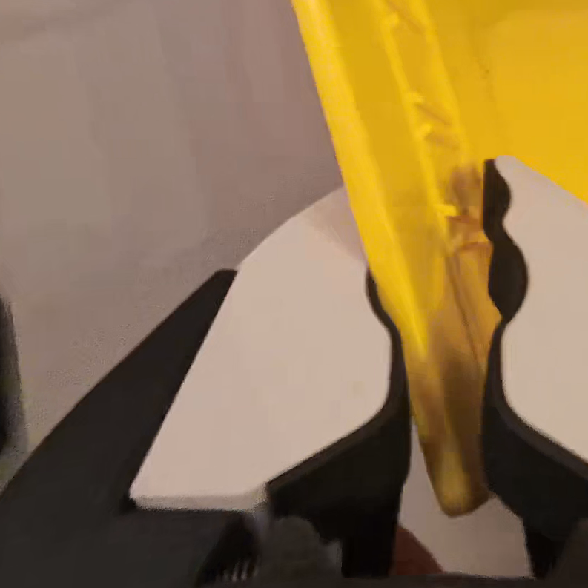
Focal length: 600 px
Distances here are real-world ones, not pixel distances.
point-to-point distance the point at (583,259)–the point at (160,391) - 0.063m.
the point at (160,391) z-depth - 0.083m.
depth reading for the point at (32,137) - 0.265m.
